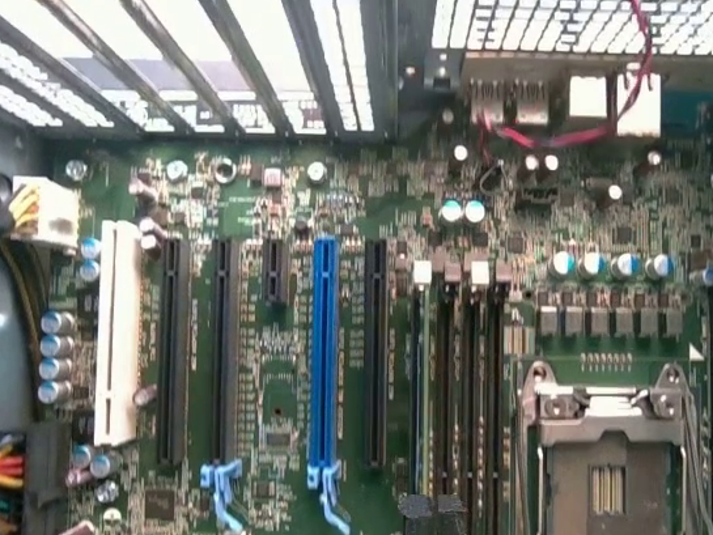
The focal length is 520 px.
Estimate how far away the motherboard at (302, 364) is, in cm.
21.9
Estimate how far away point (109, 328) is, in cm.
20.1
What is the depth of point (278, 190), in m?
0.218
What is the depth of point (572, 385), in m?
0.216
